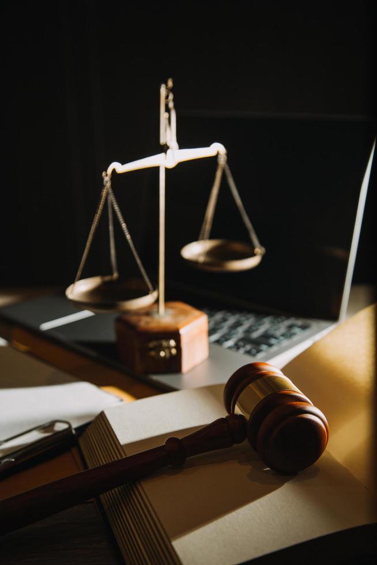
<question>Check whether the distance from the camera to the scale chain @ x=94, y=223 exceeds 200 cm.</question>
<answer>No.</answer>
<question>Check whether the distance from the camera to the wooden base block exceeds 40 cm.</question>
<answer>Yes.</answer>
<question>Check whether the distance from the camera to the scales of justice exceeds 100 cm.</question>
<answer>No.</answer>
<question>Check whether the distance from the camera to point x=260, y=294 exceeds 58 cm.</question>
<answer>Yes.</answer>
<question>Check whether the distance from the camera to the scale central post exceeds 47 cm.</question>
<answer>Yes.</answer>
<question>Check whether the distance from the camera to the laptop keyboard exceeds 100 cm.</question>
<answer>No.</answer>
<question>the depth at point x=265, y=169, in centimetres?</question>
<answer>Looks like 92.3 cm.</answer>
